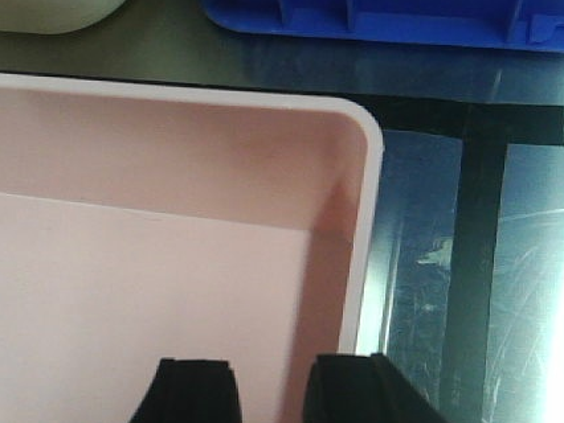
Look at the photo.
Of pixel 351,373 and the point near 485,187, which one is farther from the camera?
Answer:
the point near 485,187
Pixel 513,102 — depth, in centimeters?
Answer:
29 cm
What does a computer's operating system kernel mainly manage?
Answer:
Hardware, memory and running processes.
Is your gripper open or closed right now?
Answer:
It is open, with a gap between its two dark fingers.
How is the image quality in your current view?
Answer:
The picture is a little soft and grainy, with a bright glare on the right side.
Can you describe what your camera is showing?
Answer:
I see part of a pale pinkish tray or bin with a raised rim on a dark-framed, glassy-looking surface, with part of a blue plastic object and a pale rounded object at the top and two dark gripper fingers at the bottom.
